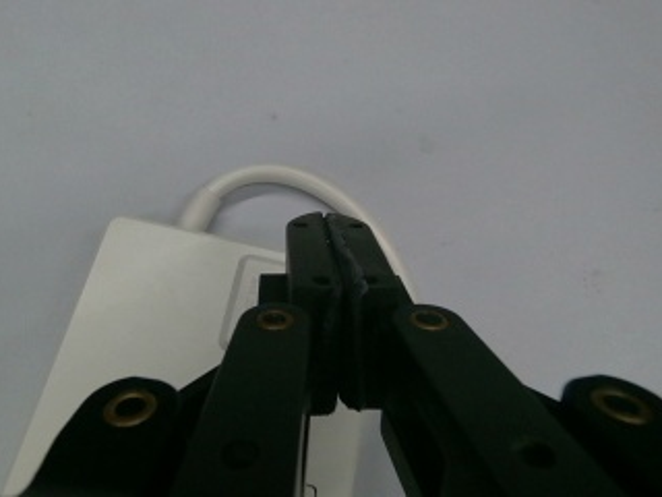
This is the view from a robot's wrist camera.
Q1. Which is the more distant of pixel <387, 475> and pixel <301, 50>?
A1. Pixel <301, 50> is the more distant one.

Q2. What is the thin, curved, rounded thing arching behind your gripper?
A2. A white cable.

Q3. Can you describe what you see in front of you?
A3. My black gripper fingers are closed together in front of a flat white block with rounded corners. A white cable curves out from the block's far edge and passes behind my fingers. Everything is set against a plain pale grey surface with a few faint marks.

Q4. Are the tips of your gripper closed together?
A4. Yes, they are together.

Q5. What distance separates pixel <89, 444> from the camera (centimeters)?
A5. 5.2 centimetres from the camera.

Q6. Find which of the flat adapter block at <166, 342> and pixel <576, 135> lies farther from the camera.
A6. My answer is pixel <576, 135>.

